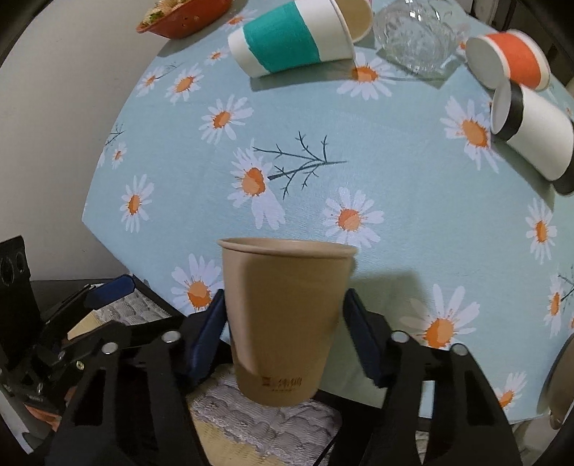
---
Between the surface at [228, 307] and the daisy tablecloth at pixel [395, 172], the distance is 13cm.
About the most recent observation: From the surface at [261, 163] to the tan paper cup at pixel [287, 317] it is 12cm.
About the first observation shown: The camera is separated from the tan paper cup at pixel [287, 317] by 8cm.
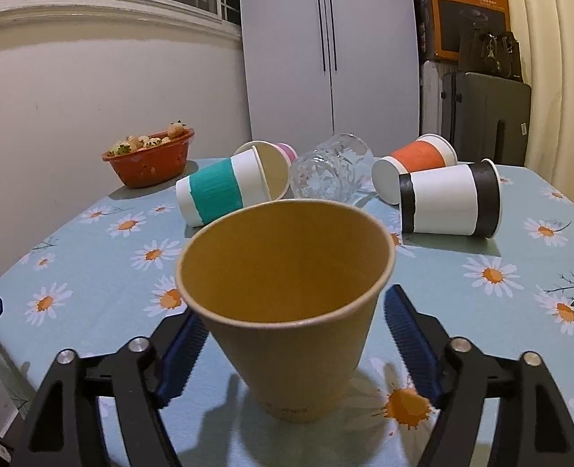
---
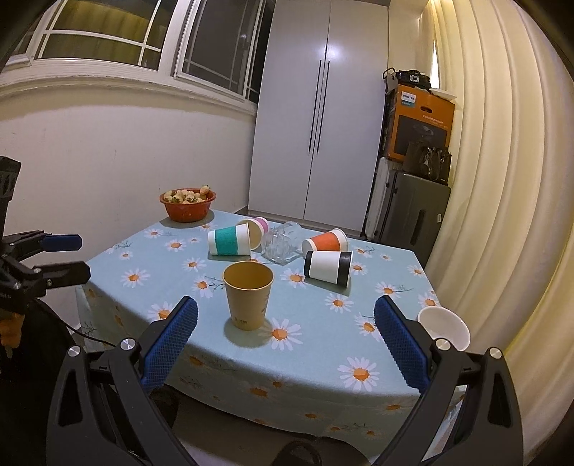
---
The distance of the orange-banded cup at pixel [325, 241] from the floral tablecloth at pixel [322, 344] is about 25cm.
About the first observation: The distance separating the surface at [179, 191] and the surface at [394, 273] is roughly 19cm.
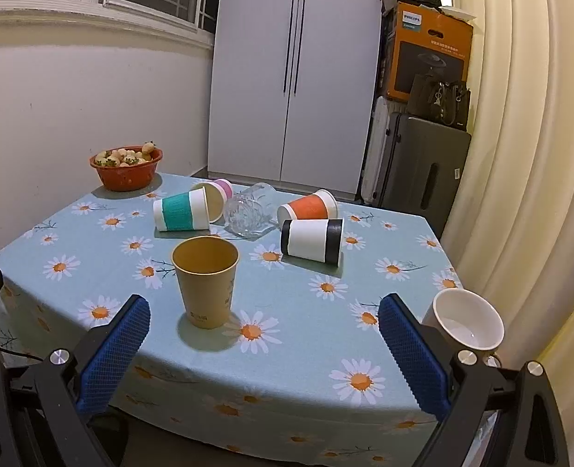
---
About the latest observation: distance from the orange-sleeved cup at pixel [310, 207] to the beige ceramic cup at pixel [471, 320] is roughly 32cm
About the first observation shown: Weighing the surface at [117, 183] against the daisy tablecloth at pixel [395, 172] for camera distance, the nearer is the daisy tablecloth at pixel [395, 172].
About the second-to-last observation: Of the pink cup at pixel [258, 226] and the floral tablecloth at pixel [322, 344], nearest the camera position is the floral tablecloth.
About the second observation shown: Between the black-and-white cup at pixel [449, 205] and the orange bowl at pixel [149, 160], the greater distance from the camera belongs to the orange bowl.
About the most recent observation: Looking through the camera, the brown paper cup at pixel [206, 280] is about 26cm away.
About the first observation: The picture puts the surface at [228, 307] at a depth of 10cm.
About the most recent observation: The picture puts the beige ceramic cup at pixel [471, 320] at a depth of 30cm.
